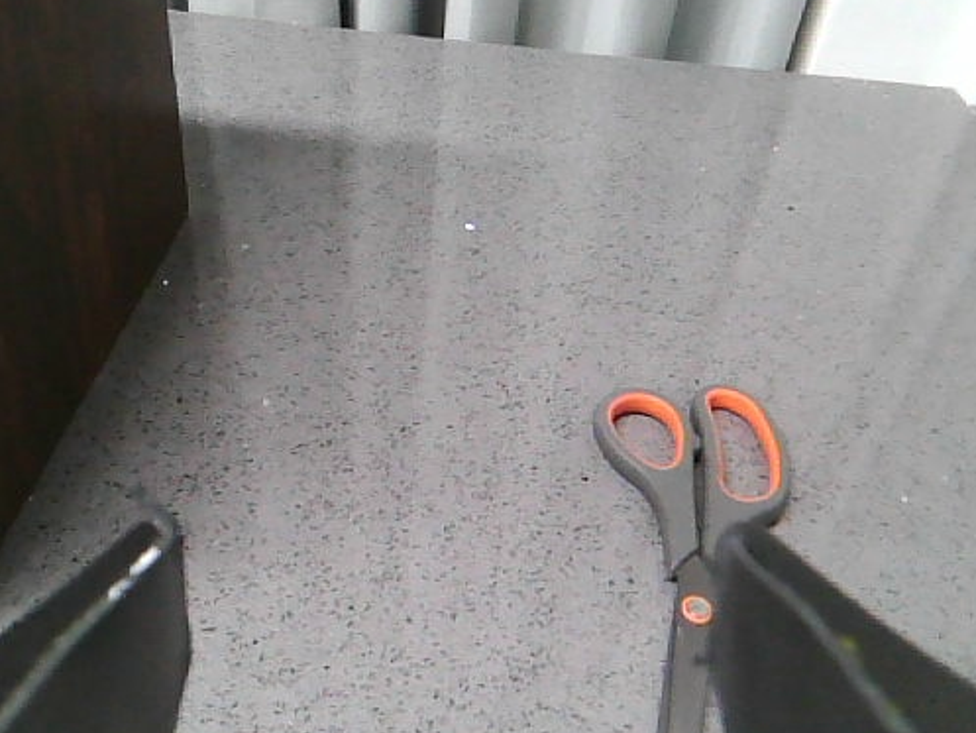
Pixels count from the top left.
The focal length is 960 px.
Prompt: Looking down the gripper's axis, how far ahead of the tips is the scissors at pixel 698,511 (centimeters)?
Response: 22 centimeters

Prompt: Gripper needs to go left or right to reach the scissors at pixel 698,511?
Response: right

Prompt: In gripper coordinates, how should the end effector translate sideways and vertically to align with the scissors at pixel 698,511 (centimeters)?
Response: right by 9 centimeters; down by 12 centimeters

